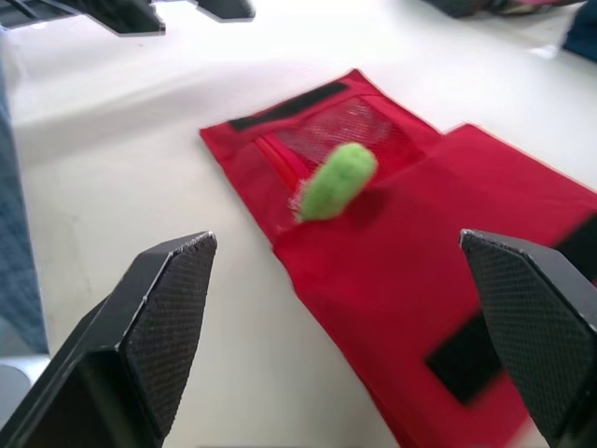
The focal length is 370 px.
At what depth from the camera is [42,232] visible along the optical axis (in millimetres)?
273

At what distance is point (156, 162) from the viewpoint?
0.32m

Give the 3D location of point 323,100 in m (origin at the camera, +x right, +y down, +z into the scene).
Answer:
(0.023, -0.119, 0.354)

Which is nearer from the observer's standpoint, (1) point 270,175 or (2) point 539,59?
(1) point 270,175

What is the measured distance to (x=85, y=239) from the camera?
0.874 ft

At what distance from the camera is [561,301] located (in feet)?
0.21

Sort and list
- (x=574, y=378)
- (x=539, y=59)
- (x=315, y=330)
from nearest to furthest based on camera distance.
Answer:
(x=574, y=378)
(x=315, y=330)
(x=539, y=59)

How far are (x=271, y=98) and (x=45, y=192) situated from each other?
0.22 m

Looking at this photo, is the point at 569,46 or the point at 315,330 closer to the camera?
the point at 315,330

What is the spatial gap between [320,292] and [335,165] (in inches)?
2.86

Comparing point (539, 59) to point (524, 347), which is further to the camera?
point (539, 59)

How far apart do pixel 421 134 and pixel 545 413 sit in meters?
0.27

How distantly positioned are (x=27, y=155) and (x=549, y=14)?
658mm

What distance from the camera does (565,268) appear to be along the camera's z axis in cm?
7.1

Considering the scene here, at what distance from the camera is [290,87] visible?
38.9 cm

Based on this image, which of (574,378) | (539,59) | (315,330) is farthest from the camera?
(539,59)

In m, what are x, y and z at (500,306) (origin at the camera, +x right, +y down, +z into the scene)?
(0.047, 0.019, 0.084)

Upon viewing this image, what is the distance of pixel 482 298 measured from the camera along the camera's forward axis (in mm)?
93

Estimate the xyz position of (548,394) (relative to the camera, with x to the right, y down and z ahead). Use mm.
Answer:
(46, 32, 67)

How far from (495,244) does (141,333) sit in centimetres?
7.9

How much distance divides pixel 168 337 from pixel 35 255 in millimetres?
252

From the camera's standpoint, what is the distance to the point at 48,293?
0.783 feet

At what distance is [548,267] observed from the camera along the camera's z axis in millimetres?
71
